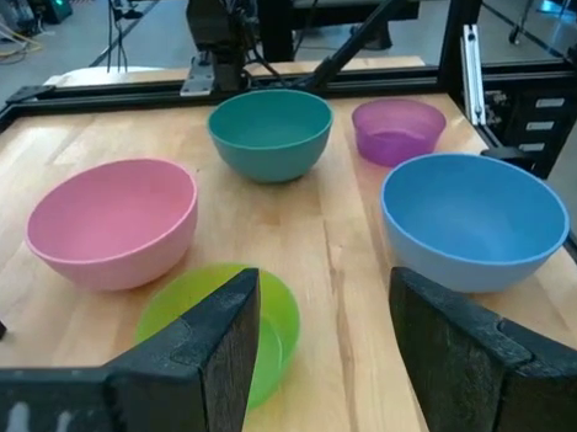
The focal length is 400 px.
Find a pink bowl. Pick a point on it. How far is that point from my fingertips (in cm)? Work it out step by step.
Where the fingertips would meet: at (328, 292), depth ≈ 11.0 cm
Pink bowl: at (113, 219), depth ≈ 40.8 cm
Ahead = object depth - fingertip depth = 40.8 - 11.0 = 29.8 cm
Right of the fingertips ≈ -19.2 cm
Down from the fingertips ≈ -2.2 cm
Distance = √(ahead² + right² + down²) = √(29.8² + (-19.2)² + (-2.2)²) = 35.5 cm
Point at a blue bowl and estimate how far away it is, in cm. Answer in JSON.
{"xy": [475, 217], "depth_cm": 39.0}
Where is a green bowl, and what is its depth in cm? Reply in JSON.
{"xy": [191, 287], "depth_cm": 32.8}
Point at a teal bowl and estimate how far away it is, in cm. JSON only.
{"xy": [270, 126], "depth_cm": 52.7}
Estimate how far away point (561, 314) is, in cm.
32.8
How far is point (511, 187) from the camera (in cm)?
36.6
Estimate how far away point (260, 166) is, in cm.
43.1
